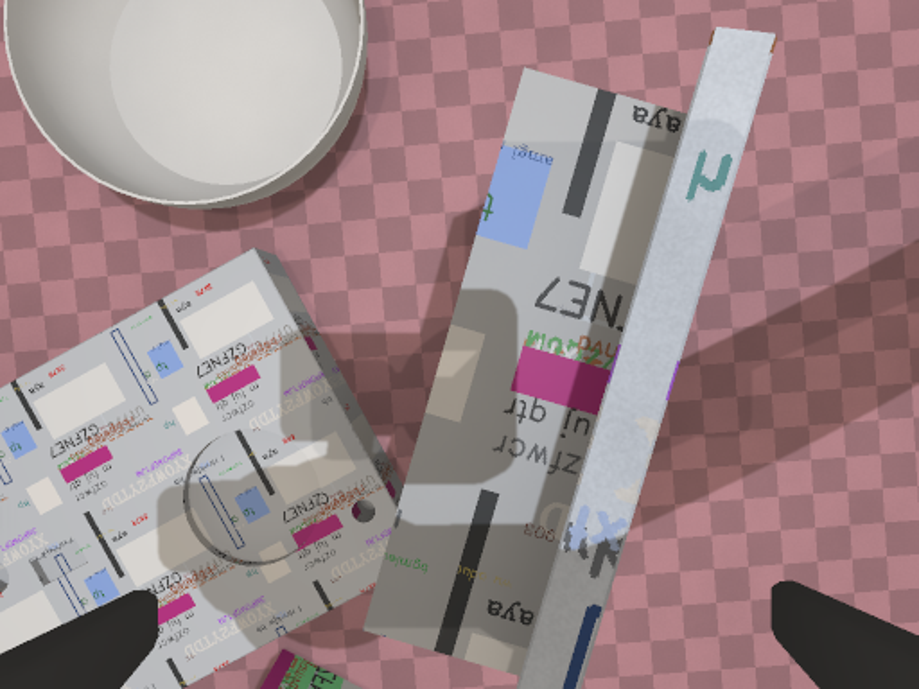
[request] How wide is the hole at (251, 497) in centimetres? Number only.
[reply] 4.9
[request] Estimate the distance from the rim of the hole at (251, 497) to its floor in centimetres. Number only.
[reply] 0.4
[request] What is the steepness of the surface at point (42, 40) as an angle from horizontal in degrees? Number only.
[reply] 77
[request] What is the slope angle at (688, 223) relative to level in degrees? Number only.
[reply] 16
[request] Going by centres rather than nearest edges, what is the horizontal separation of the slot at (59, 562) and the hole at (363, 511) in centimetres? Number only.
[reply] 11.1
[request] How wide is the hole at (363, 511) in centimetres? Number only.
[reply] 0.8
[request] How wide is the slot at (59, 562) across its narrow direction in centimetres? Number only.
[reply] 1.0
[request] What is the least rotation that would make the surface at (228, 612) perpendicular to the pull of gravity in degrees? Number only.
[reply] 0
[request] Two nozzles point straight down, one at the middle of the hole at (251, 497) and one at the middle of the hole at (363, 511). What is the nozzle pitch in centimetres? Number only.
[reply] 4.0
